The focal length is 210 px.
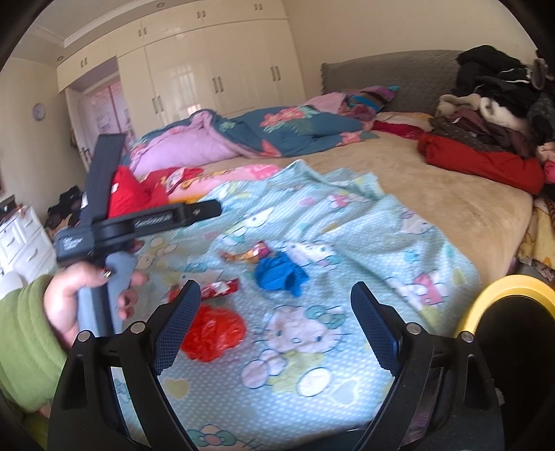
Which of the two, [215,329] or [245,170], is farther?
[245,170]

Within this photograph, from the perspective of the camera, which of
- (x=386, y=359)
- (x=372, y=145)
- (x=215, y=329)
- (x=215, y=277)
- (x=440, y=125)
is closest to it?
(x=386, y=359)

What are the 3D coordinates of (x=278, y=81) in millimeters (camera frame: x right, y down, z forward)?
(31, -2018, 2444)

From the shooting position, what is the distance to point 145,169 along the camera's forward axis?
3.340 feet

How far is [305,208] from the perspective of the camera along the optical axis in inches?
16.64

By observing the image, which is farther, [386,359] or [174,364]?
[174,364]

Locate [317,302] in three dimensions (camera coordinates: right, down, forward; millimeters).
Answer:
(49, 90, 242)

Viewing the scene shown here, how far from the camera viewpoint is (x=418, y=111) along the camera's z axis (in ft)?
3.393

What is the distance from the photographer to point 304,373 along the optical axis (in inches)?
6.67

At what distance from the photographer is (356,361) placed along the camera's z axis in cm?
17.0

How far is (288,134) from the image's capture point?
862 mm

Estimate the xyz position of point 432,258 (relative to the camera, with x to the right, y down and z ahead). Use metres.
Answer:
(0.210, 0.041, 0.228)

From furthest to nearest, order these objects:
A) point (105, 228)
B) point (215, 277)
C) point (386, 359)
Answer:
1. point (215, 277)
2. point (105, 228)
3. point (386, 359)

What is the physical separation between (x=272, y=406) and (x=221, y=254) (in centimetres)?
25.3

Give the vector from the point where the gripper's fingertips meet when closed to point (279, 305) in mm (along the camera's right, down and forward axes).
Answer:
(3, 59, 119)

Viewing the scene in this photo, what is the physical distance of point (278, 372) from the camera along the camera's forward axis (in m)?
0.174

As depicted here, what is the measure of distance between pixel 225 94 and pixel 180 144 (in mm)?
1763

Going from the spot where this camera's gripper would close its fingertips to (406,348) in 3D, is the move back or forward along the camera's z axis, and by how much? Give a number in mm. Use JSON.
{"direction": "back", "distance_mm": 70}

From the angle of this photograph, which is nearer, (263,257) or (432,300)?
(432,300)

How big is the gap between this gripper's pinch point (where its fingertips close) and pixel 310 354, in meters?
0.111

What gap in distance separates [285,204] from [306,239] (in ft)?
0.336

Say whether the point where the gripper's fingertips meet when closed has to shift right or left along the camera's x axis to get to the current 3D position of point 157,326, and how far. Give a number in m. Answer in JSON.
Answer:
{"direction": "left", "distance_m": 0.050}

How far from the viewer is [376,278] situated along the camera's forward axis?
0.249 metres

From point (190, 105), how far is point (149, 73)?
2.515 feet

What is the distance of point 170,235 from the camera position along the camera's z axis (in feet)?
1.487

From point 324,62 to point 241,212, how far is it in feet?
8.342

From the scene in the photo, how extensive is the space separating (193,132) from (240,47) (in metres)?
2.009
